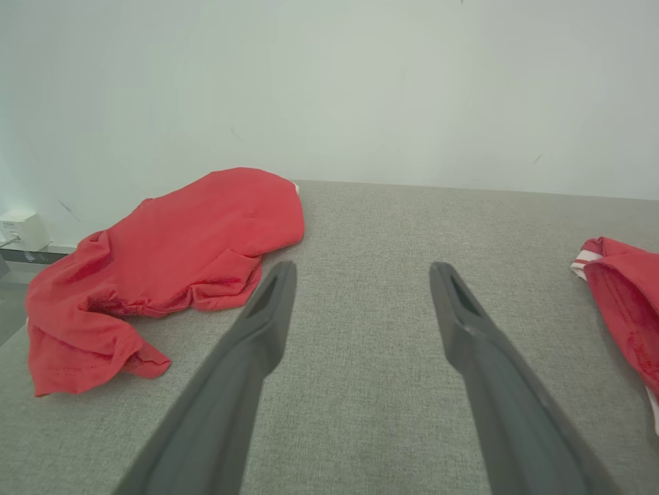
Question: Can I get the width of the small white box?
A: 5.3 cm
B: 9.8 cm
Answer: B

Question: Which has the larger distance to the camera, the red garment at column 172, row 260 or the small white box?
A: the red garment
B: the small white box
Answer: B

